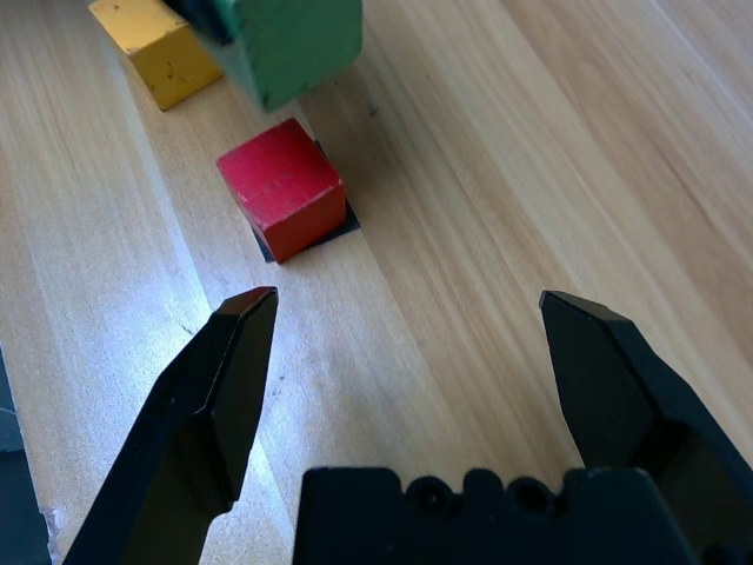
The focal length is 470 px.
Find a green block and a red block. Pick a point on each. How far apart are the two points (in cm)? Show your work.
Green block: pixel (291, 44), depth: about 13.6 cm
Red block: pixel (288, 191), depth: about 19.3 cm
Offset across the image: about 3.4 cm
Depth offset = 19.3 - 13.6 = 5.7 cm
Straight-line distance = sqrt(offset across the image^2 + depth offset^2) = sqrt(3.4^2 + 5.7^2) = 6.6 cm
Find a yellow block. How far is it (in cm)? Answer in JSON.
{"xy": [153, 35], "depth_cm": 21.8}
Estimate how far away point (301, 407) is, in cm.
19.9
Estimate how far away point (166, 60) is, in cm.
22.8
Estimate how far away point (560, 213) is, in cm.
23.0
